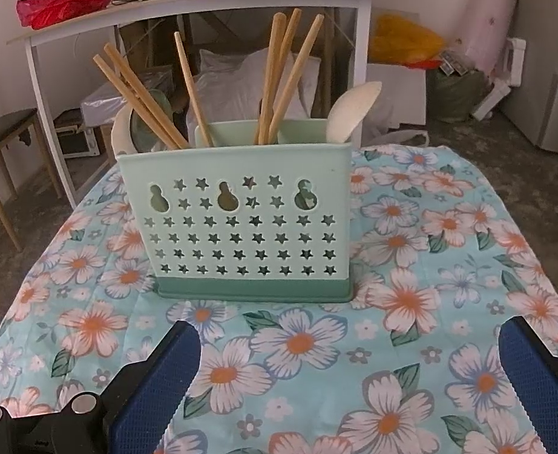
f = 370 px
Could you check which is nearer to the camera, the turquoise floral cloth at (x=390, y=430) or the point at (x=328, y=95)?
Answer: The turquoise floral cloth at (x=390, y=430)
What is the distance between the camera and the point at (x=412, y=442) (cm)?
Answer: 19.9 centimetres
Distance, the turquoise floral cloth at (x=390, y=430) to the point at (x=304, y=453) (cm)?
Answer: 5.8 centimetres
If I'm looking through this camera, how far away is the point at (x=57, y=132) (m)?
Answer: 1.603 metres
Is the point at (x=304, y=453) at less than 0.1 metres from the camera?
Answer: Nope
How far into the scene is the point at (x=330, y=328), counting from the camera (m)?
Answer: 0.277 metres
